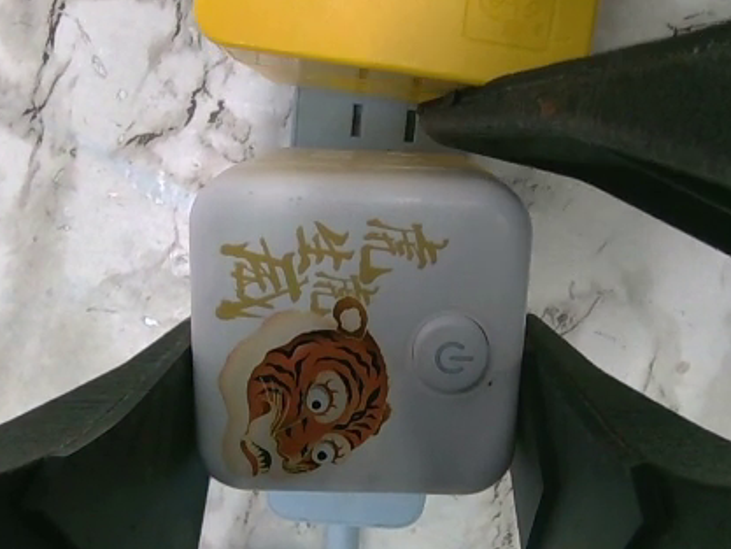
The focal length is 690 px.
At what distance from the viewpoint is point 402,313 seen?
0.114 metres

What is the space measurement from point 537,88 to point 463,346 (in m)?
0.044

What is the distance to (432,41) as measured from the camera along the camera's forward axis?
0.327 ft

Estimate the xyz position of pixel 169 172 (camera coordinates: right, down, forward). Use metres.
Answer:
(-0.055, -0.028, 0.193)

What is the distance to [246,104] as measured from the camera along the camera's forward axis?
188 millimetres

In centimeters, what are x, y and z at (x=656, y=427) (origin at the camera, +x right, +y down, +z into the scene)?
(3.7, 1.9, 8.5)

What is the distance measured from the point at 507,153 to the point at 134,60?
0.385 feet

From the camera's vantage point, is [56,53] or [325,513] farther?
[56,53]

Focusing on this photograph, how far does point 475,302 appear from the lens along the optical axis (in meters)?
0.113

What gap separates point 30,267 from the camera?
200 mm

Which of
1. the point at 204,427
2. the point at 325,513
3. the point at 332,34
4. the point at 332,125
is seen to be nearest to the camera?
the point at 332,34

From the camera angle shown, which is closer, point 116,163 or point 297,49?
point 297,49

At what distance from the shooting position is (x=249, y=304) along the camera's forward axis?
0.114 m

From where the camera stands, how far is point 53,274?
201mm

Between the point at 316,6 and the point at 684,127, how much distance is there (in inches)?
2.20

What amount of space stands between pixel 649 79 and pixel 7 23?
17.3 cm

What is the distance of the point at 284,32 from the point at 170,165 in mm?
102

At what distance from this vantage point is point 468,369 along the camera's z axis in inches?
4.51

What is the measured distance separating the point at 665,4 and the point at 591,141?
12.6 cm

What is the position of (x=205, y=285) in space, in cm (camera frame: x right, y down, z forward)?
(-2.6, 0.2, 11.4)

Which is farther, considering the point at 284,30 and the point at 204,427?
the point at 204,427

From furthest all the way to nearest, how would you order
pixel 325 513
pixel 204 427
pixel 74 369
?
pixel 74 369 > pixel 325 513 > pixel 204 427

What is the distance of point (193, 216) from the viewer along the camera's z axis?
0.113m
